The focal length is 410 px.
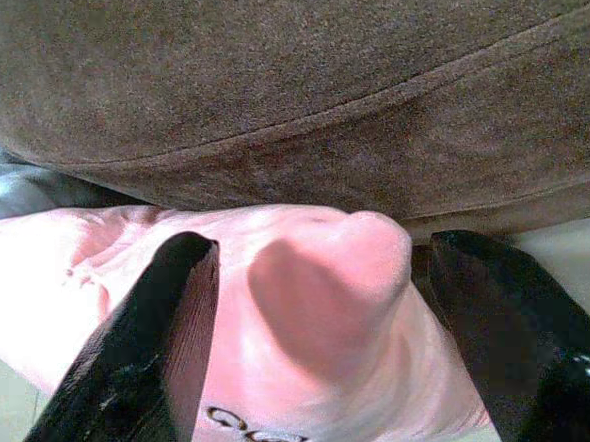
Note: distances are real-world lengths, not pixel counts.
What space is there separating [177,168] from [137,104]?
32mm

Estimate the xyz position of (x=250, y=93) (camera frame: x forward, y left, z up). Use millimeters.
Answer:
(136, 15, 43)

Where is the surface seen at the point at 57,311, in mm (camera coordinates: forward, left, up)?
(171, 101, -39)

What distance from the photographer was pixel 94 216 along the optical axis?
0.226 metres

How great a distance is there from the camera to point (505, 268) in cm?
7.6

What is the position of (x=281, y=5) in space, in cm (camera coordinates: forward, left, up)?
(11.6, 0.4, 6.3)

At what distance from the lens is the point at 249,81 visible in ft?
0.437

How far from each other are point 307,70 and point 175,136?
64 millimetres

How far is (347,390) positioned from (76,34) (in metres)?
0.169

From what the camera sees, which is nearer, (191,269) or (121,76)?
(191,269)

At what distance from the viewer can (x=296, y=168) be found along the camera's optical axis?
17.0cm

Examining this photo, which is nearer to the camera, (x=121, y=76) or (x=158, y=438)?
(x=158, y=438)

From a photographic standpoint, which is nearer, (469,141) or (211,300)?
(211,300)

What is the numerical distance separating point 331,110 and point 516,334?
88 millimetres

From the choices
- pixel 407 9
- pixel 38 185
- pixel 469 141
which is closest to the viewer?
pixel 407 9

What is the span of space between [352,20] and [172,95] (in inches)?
2.80

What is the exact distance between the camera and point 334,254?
12.0 cm

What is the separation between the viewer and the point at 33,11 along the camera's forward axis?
173mm

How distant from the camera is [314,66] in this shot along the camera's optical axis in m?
0.123

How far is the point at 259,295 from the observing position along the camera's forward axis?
0.123 meters

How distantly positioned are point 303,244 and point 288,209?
3.6cm

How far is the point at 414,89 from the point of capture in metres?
0.123

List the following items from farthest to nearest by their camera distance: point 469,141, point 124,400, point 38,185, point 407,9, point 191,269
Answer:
point 38,185, point 469,141, point 407,9, point 191,269, point 124,400
